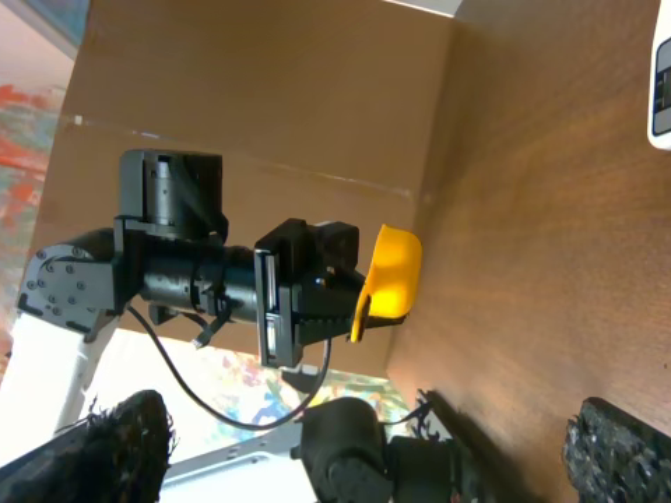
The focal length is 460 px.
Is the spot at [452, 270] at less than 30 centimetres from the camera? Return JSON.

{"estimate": false}

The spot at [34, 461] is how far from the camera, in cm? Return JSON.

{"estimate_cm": 7.0}

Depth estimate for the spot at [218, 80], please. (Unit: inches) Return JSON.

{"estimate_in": 38.6}

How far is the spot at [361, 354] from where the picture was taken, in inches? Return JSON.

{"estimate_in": 39.6}

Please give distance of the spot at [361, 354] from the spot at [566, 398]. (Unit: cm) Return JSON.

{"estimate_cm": 71.1}

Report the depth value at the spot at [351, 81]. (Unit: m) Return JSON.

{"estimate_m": 0.990}

